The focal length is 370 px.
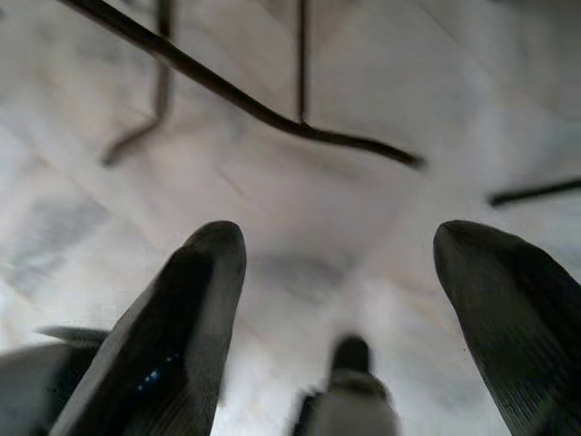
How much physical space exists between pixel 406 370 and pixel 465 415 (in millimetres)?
106

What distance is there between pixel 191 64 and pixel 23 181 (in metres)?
0.667

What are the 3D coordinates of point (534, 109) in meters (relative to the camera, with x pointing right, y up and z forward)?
(0.526, 0.235, 0.799)

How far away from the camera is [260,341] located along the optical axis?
2.109ft

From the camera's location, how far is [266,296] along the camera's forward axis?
657 mm

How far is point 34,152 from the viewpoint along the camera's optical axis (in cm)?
84.9

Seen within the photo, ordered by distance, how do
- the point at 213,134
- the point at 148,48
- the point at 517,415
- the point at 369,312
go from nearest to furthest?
the point at 517,415 → the point at 148,48 → the point at 369,312 → the point at 213,134

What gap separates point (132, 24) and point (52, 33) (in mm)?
747

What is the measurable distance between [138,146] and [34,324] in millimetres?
415

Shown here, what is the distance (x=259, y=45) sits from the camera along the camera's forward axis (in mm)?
822

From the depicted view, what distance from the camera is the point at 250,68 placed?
813 mm

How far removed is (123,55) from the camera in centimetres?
85.3

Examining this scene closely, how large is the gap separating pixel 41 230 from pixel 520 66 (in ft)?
3.680

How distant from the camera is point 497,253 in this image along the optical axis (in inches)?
2.94

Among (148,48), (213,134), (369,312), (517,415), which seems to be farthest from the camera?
(213,134)

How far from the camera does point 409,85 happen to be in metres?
0.814

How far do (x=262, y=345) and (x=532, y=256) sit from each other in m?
0.617

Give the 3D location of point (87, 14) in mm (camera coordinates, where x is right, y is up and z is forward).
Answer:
(-183, 182, 328)

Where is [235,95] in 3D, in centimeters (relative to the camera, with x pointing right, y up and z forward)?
(-7.2, 15.6, 47.3)

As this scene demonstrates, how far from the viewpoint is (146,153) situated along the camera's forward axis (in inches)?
31.58

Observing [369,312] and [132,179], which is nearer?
[369,312]

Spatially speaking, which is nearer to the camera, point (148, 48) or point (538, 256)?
point (538, 256)

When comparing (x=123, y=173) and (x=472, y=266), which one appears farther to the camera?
(x=123, y=173)
